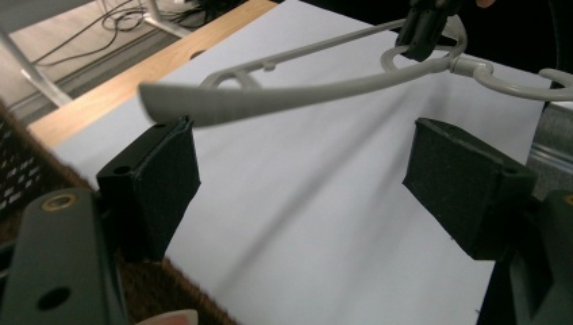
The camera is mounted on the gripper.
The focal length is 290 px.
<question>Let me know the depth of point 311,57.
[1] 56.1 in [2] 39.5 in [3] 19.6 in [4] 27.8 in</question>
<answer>3</answer>
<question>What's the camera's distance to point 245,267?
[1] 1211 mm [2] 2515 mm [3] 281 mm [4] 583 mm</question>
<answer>3</answer>
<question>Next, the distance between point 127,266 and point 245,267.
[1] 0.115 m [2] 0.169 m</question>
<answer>1</answer>
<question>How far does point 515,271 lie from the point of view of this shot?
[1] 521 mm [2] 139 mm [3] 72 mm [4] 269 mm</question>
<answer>3</answer>
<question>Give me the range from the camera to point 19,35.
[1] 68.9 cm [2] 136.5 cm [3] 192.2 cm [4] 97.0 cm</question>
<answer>3</answer>
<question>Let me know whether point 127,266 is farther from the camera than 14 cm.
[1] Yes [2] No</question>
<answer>1</answer>
